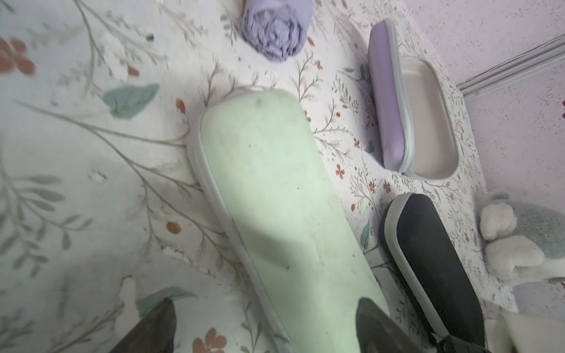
[request] Depth estimate for point (97, 277), please.
1. 9.8 centimetres
2. 25.9 centimetres
3. 42.1 centimetres
4. 15.9 centimetres
[reply] 1.
[request] camera distance: point (548, 31) less than point (68, 268)?
1. Yes
2. No
[reply] 2.
[request] Of point (230, 152) and point (135, 337), which has the smaller depth?
1. point (230, 152)
2. point (135, 337)
[reply] 2.
[request] Distance of point (544, 93) from the lens?
1. 133.8 centimetres
2. 63.9 centimetres
[reply] 2.
[request] I want to know how far point (135, 337) is from point (230, 152).
1. 56.6 centimetres
2. 7.7 centimetres
3. 29.2 centimetres
4. 15.0 centimetres
[reply] 2.
